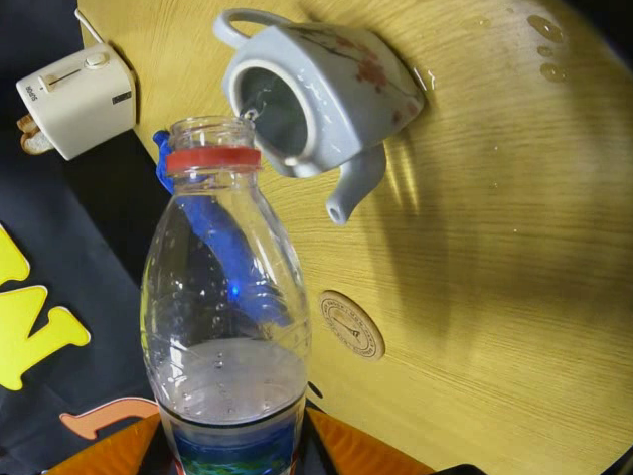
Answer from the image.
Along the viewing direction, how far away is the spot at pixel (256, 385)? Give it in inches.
About 3.3 in

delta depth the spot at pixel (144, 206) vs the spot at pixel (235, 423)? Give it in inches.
About 18.2 in

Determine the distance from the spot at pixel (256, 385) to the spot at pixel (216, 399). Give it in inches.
About 0.5 in

